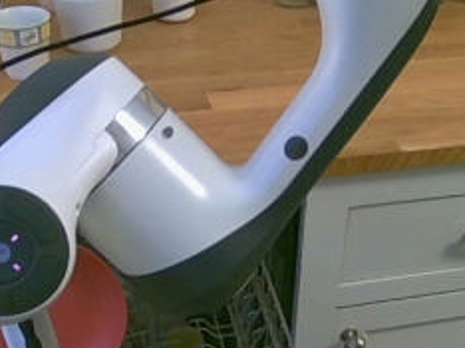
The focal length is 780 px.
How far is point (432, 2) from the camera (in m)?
0.418
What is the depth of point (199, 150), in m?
0.475
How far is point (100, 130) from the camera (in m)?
0.438
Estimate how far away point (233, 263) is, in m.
0.465
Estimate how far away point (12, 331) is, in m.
0.572
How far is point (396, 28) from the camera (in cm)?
41.5
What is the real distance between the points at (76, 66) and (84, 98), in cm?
2.2
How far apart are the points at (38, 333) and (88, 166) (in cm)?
19.4
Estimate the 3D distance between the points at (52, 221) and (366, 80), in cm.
18.8
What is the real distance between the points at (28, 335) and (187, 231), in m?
0.171
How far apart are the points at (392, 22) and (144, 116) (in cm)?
14.8
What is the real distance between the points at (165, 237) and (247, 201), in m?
0.053
